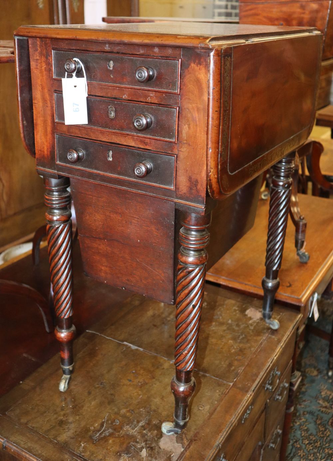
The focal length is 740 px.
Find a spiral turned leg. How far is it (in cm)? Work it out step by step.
Location: (187, 315)
Edge pixels: (178, 433), (196, 215)
Size in pixels = √((196 - 178)² + (433 - 215)²) = 219 px
Actual size ≈ 39.3 cm
Depth = focal length · actual size / size in pixels = 740 · 39.3 / 219 = 132.8 cm
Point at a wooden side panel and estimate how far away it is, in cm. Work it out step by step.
Location: (265, 105)
Edge pixels: (229, 192), (293, 38)
Size in pixels = √((293 - 229)² + (192 - 38)²) = 167 px
Actual size ≈ 29.9 cm
Depth = focal length · actual size / size in pixels = 740 · 29.9 / 167 = 132.5 cm
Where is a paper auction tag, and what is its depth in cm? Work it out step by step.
Location: (75, 101)
Edge pixels: (73, 76), (76, 124)
Size in pixels = √((76 - 73)² + (124 - 76)²) = 48 px
Actual size ≈ 8.5 cm
Depth = focal length · actual size / size in pixels = 740 · 8.5 / 48 = 131.0 cm
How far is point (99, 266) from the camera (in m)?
1.50
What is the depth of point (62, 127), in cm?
136.7
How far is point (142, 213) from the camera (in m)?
1.36
